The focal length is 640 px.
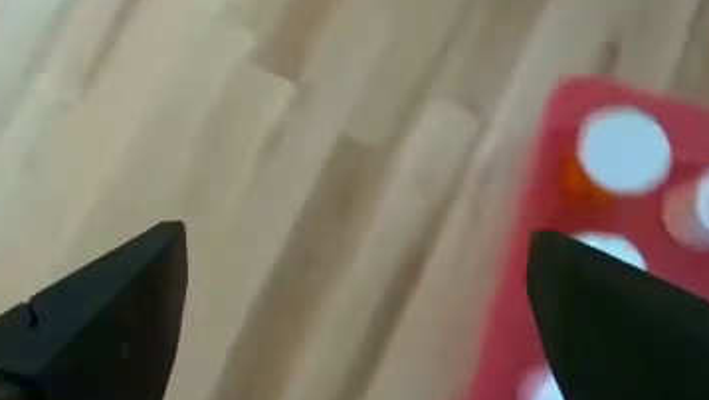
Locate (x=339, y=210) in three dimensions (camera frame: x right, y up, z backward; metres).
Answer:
(-0.011, -0.007, -0.423)

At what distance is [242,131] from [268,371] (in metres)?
0.158

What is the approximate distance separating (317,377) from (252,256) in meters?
0.086

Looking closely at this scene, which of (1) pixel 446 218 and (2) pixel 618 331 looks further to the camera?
(1) pixel 446 218

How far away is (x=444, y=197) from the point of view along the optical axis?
421mm

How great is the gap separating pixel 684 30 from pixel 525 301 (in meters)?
0.207

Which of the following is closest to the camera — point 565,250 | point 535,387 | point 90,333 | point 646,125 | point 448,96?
point 90,333

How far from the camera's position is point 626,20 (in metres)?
0.430

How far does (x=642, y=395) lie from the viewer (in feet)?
0.268

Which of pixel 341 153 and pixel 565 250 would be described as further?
pixel 341 153

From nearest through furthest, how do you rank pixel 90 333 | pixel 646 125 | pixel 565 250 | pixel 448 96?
pixel 90 333 → pixel 565 250 → pixel 646 125 → pixel 448 96

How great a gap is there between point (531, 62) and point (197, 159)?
23.4 cm

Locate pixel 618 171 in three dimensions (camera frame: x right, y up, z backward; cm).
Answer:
(13.9, 1.6, -34.9)

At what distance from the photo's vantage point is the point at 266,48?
0.440 metres

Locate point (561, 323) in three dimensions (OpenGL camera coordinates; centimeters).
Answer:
(3.1, -1.8, -10.0)

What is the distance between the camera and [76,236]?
1.407 feet

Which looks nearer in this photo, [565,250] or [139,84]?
[565,250]

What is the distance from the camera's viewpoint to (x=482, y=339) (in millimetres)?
408

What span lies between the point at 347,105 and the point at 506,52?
0.112m

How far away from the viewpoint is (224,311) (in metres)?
0.418

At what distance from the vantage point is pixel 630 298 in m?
0.083

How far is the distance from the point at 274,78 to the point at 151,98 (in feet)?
0.290

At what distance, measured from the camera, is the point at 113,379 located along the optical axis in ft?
0.252
